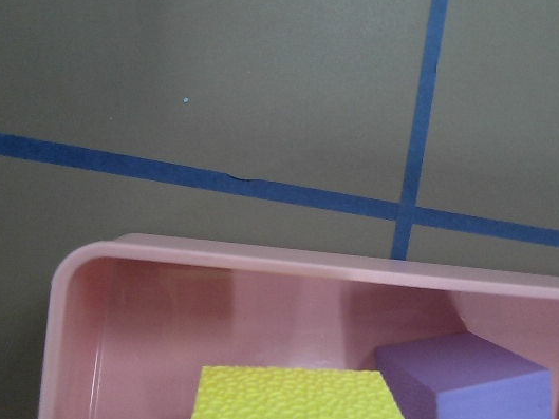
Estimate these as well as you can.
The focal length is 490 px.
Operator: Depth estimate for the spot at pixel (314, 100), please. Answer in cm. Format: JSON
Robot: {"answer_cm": 25.8}
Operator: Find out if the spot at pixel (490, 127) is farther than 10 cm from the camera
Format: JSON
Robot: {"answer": true}
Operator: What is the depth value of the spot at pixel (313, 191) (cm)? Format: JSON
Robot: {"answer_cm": 26.1}
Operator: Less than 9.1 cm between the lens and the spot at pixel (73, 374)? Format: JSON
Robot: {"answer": false}
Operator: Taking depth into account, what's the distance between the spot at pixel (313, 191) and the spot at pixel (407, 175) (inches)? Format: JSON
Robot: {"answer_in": 2.2}
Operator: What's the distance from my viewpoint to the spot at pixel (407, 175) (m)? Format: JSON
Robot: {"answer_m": 0.275}
